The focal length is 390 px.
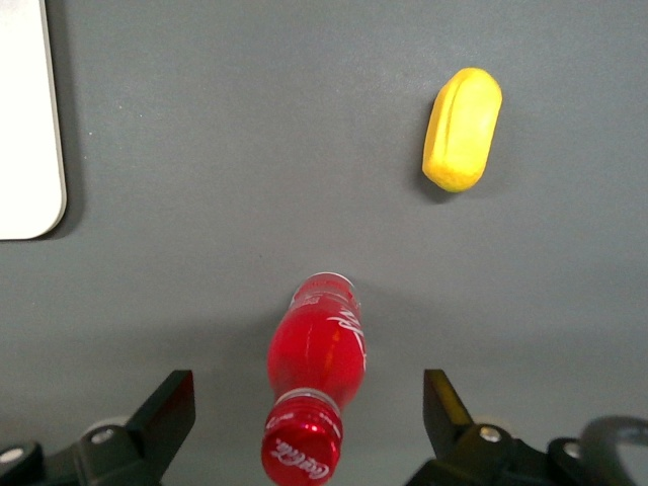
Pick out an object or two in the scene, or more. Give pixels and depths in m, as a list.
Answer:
- lemon (462, 129): 0.248 m
- bottle (315, 379): 0.158 m

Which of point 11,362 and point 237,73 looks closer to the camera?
point 237,73

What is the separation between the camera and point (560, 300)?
0.992 ft

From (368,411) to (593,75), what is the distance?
1.012ft

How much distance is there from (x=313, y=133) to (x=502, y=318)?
0.206 meters

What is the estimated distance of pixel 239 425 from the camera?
12.69 inches

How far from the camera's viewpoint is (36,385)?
32.4cm

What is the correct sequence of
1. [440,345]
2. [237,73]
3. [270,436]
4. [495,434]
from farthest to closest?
[440,345], [237,73], [270,436], [495,434]

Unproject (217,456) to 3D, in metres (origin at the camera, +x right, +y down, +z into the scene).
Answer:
(-0.094, 0.180, 0.326)

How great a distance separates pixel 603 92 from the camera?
0.284m

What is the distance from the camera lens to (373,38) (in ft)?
0.930

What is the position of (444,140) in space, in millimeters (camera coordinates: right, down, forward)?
(76, -67, 254)

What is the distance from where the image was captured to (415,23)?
0.281m

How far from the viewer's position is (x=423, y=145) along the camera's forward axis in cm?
29.1

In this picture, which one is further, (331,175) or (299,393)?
(331,175)

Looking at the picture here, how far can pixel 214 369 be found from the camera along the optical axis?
317 mm

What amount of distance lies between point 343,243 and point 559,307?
0.578ft

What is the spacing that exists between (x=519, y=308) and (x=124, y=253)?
0.315 metres
